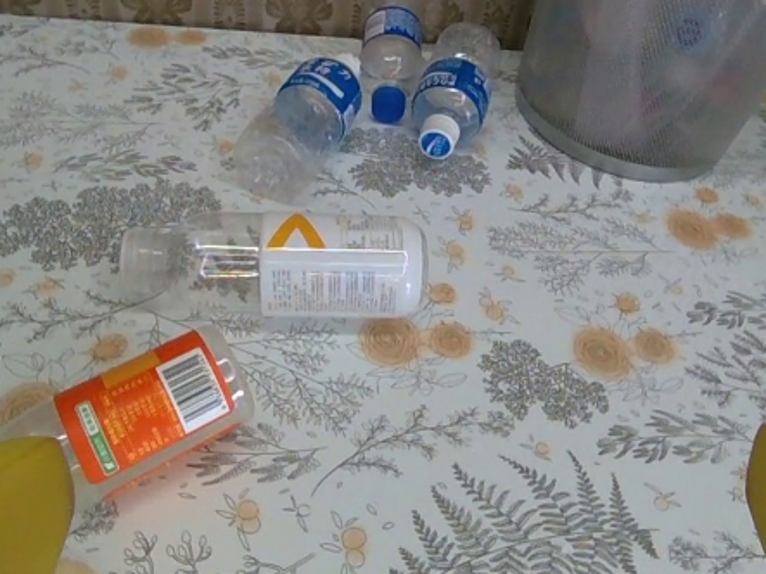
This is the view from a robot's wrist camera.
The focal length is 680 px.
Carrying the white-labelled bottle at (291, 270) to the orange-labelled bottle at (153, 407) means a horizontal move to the left in the frame.
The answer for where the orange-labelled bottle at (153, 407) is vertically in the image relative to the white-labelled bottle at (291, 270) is down.
